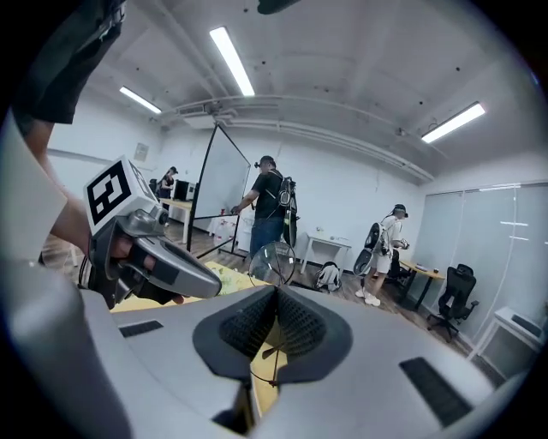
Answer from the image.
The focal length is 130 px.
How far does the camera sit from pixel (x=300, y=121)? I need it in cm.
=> Pixel (x=300, y=121) sits about 257.6 centimeters away.
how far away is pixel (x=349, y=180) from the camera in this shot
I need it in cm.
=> Estimated at 277.9 centimeters.
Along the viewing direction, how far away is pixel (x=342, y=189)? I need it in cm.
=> It's about 280.9 centimeters away.
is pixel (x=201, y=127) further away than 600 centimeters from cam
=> no
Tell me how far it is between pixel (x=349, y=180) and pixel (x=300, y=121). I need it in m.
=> ~1.822 meters
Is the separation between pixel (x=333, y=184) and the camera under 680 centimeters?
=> yes
